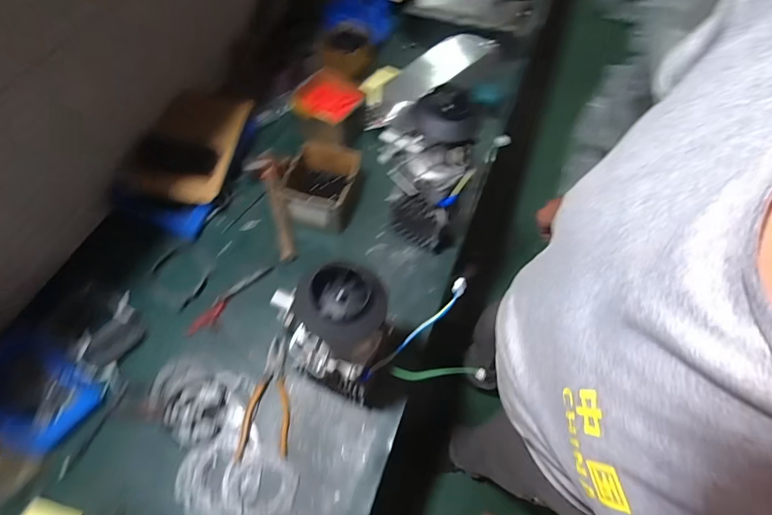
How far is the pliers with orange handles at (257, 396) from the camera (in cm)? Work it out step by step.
Opposite edges: (282, 336), (236, 461)
Physical span ~ 23.3 cm
Span in pixels = sqrt((282 - 236)**2 + (461 - 336)**2) = 133 px
Focal length ~ 390 px
Distance from the camera = focal length * physical span / span in pixels = 390 * 23.3 / 133 = 68.3 cm
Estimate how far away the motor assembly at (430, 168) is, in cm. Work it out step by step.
Opposite edges: (447, 83), (432, 252)
Physical span ~ 31.1 cm
Span in pixels = sqrt((447 - 432)**2 + (252 - 83)**2) = 170 px
Distance from the camera = focal length * physical span / span in pixels = 390 * 31.1 / 170 = 71.3 cm
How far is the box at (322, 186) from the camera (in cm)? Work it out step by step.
Opposite edges: (324, 142), (324, 230)
Physical span ~ 19.2 cm
Span in pixels = 230 - 142 = 88 px
Distance from the camera = focal length * physical span / span in pixels = 390 * 19.2 / 88 = 85.1 cm
